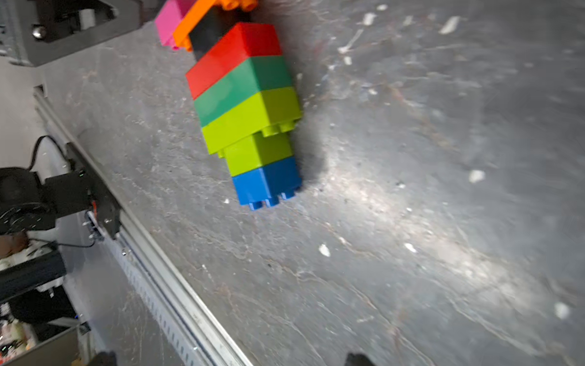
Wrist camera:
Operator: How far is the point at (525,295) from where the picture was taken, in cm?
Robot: 16.5 cm
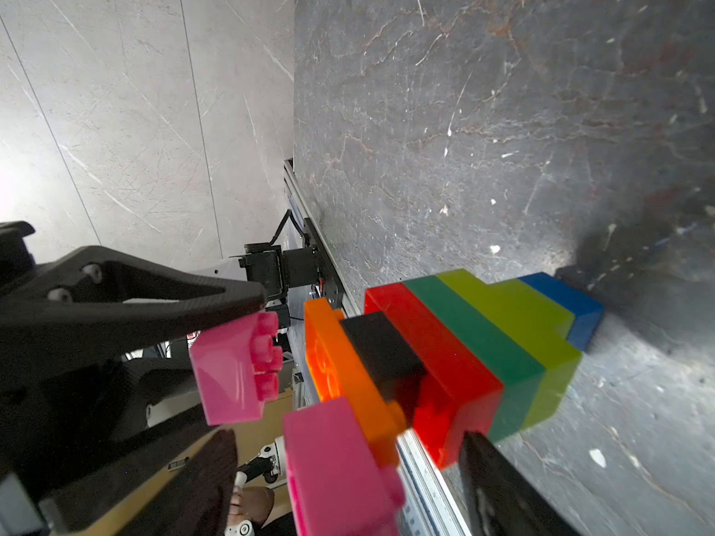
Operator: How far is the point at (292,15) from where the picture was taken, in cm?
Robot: 58.4 cm
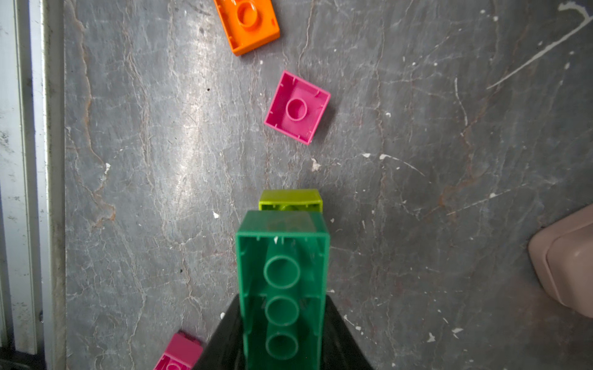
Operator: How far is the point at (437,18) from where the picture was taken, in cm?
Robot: 13.4 cm
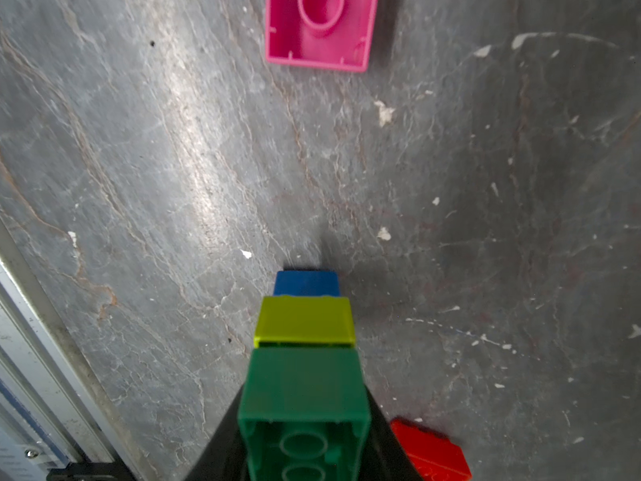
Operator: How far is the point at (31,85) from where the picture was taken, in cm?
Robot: 10.4 cm
